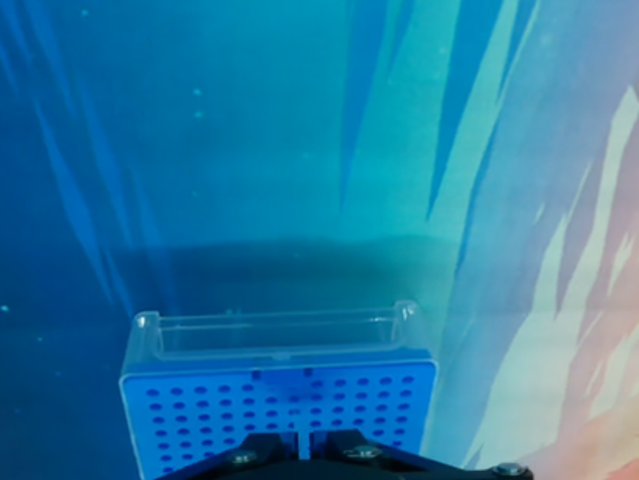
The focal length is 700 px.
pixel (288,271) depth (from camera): 0.282 meters.
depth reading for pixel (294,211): 0.263 meters.
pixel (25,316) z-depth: 0.285 meters.
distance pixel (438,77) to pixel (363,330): 0.116 meters.
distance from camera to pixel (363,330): 0.301 meters.
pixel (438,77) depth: 0.234 meters.
